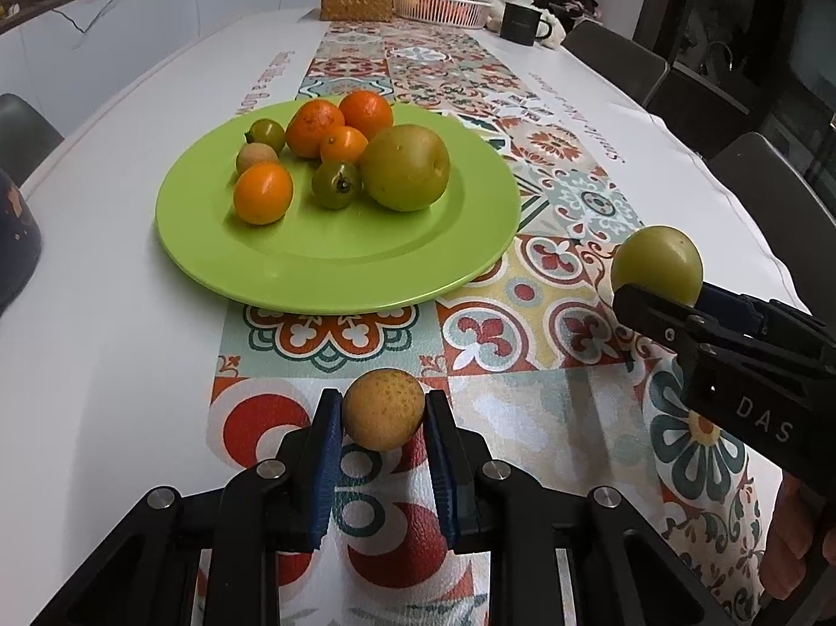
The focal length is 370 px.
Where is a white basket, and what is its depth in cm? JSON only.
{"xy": [442, 6], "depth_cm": 63.3}
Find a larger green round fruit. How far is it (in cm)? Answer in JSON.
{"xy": [657, 262], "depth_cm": 13.3}
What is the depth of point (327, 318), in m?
0.168
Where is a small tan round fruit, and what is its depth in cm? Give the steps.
Location: (382, 410)
Edges: (372, 451), (393, 367)
Span in the image = √((393 - 372)² + (451 - 367)²) = 87 px
Physical span ≈ 2.7 cm
Distance from the camera = focal length × physical span / span in the image = 370 × 2.7 / 87 = 11.5 cm
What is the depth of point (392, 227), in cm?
20.1
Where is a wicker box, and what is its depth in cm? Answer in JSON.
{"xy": [357, 0], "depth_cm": 59.4}
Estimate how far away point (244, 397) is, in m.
0.142
